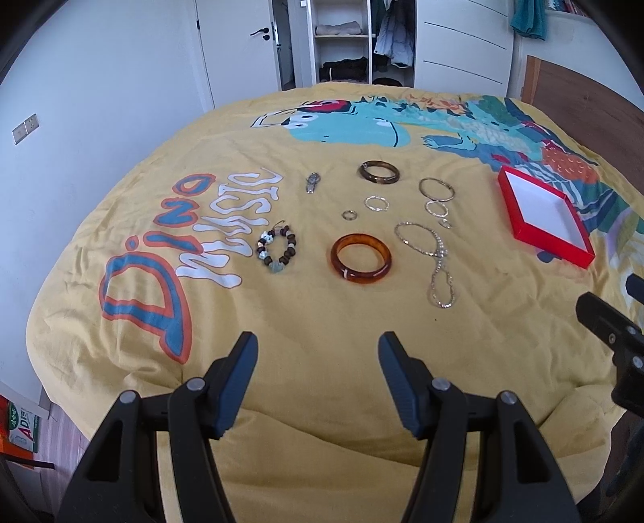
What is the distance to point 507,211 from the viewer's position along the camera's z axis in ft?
1.154

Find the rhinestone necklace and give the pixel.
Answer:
(441, 254)

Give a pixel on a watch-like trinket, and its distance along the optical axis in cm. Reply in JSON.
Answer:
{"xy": [312, 182], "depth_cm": 42.2}

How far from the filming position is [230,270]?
0.939 ft

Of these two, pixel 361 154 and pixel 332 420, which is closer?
pixel 332 420

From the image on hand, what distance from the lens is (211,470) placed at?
40mm

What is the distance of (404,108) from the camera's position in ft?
2.392

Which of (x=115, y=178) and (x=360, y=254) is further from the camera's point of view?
(x=115, y=178)

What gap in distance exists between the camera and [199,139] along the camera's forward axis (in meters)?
0.639

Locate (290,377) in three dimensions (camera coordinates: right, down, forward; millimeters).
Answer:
(-26, 97, 211)

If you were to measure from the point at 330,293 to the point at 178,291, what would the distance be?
0.186m

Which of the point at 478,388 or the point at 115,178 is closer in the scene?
the point at 478,388

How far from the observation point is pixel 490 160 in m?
0.468

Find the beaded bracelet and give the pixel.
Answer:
(277, 250)

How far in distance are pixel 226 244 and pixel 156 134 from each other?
1821 millimetres

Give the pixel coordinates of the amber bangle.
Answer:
(361, 260)

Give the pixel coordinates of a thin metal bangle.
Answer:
[437,190]

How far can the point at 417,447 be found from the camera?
0.523ft

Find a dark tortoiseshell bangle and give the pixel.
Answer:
[378,172]

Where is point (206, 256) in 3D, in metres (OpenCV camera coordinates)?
(-0.149, -0.020, 0.304)

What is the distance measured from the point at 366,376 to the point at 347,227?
0.672 feet

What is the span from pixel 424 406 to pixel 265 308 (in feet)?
0.691

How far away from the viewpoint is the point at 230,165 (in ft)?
1.569
